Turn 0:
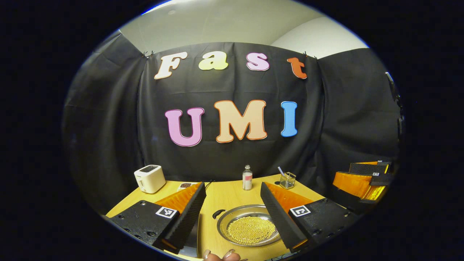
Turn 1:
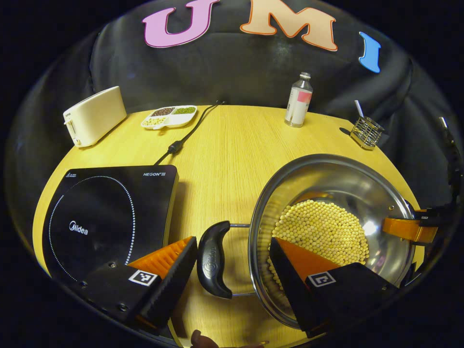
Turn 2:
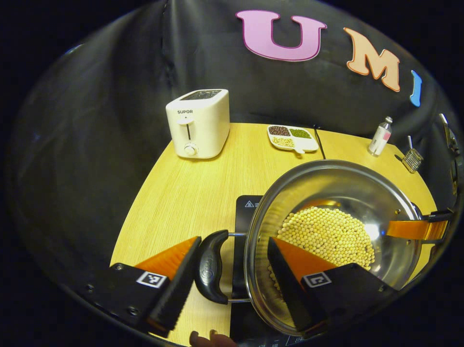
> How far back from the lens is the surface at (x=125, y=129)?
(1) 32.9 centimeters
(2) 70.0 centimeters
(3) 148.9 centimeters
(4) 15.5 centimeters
1
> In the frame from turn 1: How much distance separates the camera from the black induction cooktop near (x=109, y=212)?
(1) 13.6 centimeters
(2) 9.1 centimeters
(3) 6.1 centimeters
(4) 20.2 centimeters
1
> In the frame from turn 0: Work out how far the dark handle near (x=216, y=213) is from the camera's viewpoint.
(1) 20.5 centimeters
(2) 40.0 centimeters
2
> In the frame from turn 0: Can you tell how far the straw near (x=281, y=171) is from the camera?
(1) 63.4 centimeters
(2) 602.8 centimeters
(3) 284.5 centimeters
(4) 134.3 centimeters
1
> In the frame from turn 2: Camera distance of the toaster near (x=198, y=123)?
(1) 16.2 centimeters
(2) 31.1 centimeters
2
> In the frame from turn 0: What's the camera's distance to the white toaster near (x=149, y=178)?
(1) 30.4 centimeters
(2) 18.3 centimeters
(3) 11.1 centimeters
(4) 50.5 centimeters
4
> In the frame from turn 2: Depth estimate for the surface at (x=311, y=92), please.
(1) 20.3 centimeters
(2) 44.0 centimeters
2
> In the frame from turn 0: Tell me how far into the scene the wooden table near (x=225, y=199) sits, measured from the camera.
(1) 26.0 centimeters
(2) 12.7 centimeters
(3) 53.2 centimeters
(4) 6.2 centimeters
3
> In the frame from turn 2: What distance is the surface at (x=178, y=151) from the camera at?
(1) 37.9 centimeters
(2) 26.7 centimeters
1
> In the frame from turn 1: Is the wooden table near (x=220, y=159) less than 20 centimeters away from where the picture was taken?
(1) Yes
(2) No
2
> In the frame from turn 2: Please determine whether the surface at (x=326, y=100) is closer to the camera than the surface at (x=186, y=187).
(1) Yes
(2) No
2
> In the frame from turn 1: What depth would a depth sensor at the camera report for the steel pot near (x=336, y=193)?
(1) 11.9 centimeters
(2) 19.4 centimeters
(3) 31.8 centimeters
2
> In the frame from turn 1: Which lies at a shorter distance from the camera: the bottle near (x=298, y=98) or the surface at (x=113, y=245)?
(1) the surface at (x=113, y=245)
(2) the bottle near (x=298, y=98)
1
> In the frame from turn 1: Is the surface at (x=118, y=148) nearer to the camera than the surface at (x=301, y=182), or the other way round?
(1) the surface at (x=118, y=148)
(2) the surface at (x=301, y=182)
2
